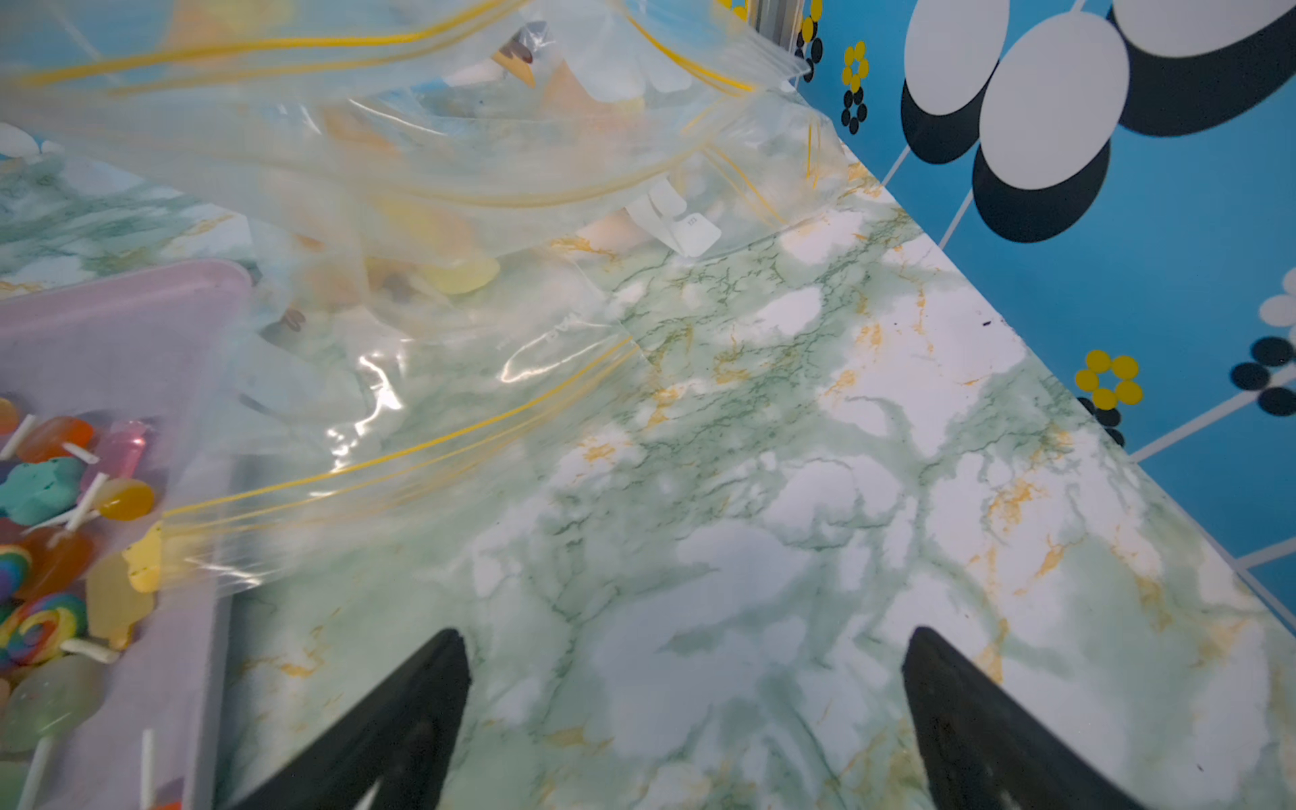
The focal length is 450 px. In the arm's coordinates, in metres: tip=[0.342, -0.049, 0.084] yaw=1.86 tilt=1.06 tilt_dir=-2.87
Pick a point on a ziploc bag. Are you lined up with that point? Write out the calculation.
Ziploc bag: pixel (389, 403)
Spot straight below the gripper: (667, 682)
Error right in the image ~ -0.128 m
Error up in the image ~ 0.100 m
Image right, in the arm's axes = (cos(yaw), sin(yaw)) = (cos(1.86), sin(1.86)) = (-0.285, 0.958)
Image up, in the arm's axes = (-sin(yaw), cos(yaw)) = (-0.958, -0.285)
Move = error right * image right + error up * image up = -0.128 * (-0.285, 0.958) + 0.100 * (-0.958, -0.285) = (-0.059, -0.151) m
New position = tip + move = (0.342, -0.049) + (-0.059, -0.151) = (0.283, -0.200) m
Length of the move = sqrt((-0.059)**2 + (-0.151)**2) = 0.162 m
Lined up (within 0.02 m)? 0.162 >= 0.02, so no
